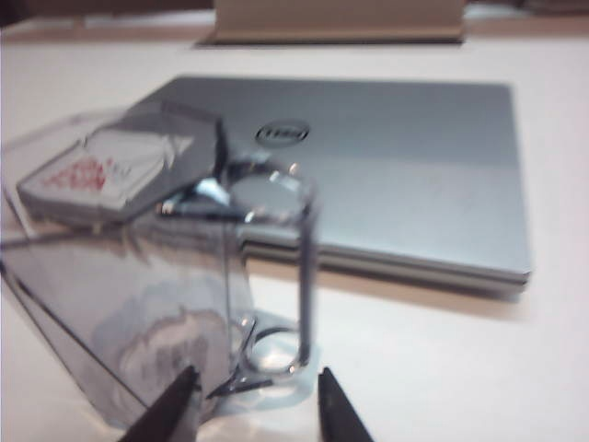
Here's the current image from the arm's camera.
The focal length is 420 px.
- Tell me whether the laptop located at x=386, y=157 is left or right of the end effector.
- right
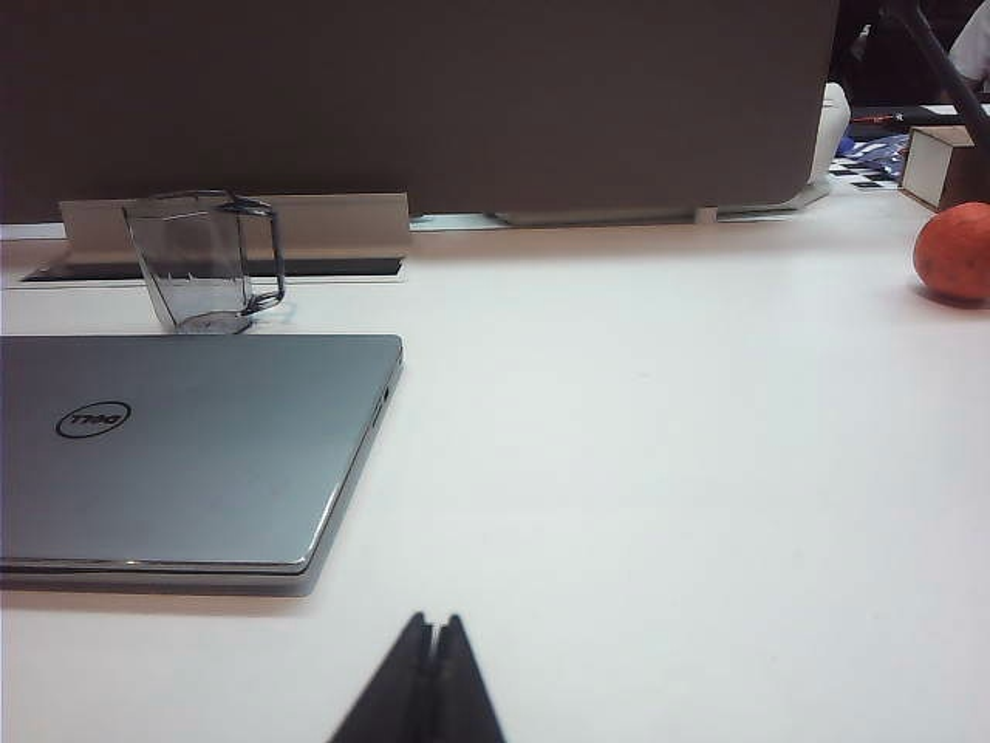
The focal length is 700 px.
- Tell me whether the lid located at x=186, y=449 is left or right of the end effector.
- left
